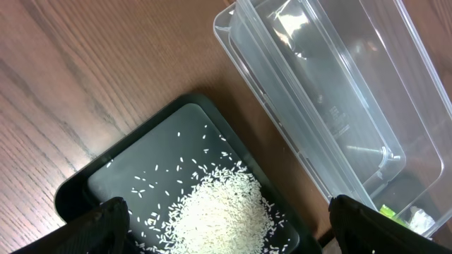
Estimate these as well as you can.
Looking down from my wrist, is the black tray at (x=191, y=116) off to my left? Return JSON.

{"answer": true}

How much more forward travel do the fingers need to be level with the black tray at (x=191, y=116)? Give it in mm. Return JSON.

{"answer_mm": 185}

